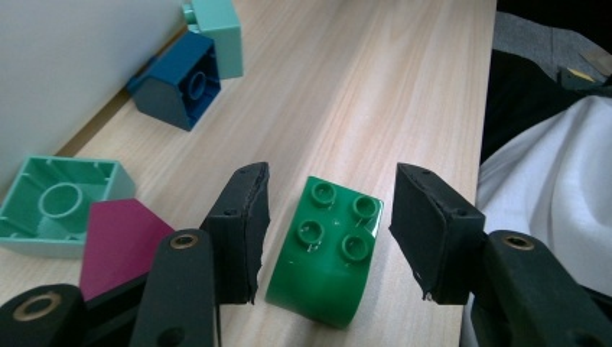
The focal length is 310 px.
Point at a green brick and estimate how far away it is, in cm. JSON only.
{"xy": [328, 250], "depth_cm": 11.2}
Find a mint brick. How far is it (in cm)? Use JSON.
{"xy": [61, 201], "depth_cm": 11.0}
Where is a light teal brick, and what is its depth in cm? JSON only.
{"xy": [217, 25], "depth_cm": 14.4}
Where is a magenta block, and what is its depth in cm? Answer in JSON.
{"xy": [119, 242], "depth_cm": 9.3}
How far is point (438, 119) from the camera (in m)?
0.176
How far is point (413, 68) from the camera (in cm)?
19.4
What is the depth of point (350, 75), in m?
0.184
